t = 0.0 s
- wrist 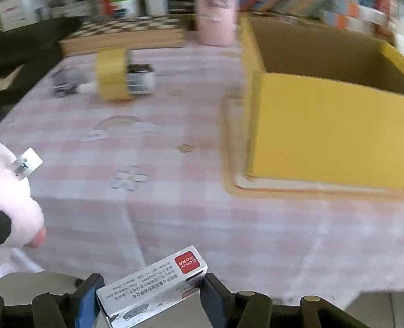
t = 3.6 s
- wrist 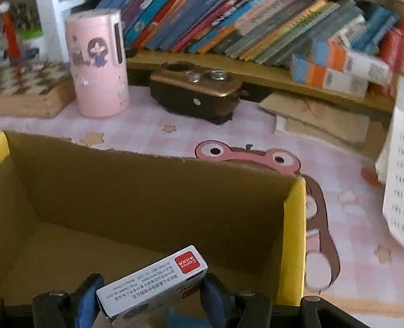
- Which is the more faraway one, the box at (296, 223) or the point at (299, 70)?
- Checking the box at (296, 223) against the point at (299, 70), the farther from the camera turns out to be the point at (299, 70).
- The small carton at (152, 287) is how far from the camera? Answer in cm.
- The camera is separated from the small carton at (152, 287) by 11.8 cm.
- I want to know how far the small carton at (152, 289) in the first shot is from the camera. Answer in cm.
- From the lens, the small carton at (152, 289) in the first shot is about 11.7 cm away.
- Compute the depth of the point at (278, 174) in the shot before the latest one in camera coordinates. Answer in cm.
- The distance between the lens and the point at (278, 174) in the shot before the latest one is 31.0 cm.
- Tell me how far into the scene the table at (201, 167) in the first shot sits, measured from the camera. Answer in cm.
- The range from the camera to the table at (201, 167) in the first shot is 32.9 cm.
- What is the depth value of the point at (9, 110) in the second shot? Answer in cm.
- The scene depth at the point at (9, 110) in the second shot is 44.8 cm.
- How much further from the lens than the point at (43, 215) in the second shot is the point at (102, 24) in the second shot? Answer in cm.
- Depth-wise, the point at (102, 24) in the second shot exceeds the point at (43, 215) in the second shot by 9.0 cm.
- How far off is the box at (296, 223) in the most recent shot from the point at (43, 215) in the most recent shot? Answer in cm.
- The Euclidean distance from the point at (43, 215) in the most recent shot to the box at (296, 223) in the most recent shot measures 24.4 cm.
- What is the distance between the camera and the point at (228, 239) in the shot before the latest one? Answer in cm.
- Relative to the camera, the point at (228, 239) in the shot before the latest one sits at a depth of 31.2 cm.
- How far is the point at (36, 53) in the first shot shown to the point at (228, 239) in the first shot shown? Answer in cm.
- The direct distance between the point at (36, 53) in the first shot shown and the point at (228, 239) in the first shot shown works out to 61.1 cm.
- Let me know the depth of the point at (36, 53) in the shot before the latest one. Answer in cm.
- The z-distance from the camera to the point at (36, 53) in the shot before the latest one is 59.9 cm.
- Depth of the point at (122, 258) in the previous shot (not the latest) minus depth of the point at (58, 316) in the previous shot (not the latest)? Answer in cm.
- The depth offset of the point at (122, 258) in the previous shot (not the latest) relative to the point at (58, 316) in the previous shot (not the latest) is 28.7 cm.
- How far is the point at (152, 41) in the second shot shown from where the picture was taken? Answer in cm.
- From the lens, the point at (152, 41) in the second shot shown is about 57.9 cm away.
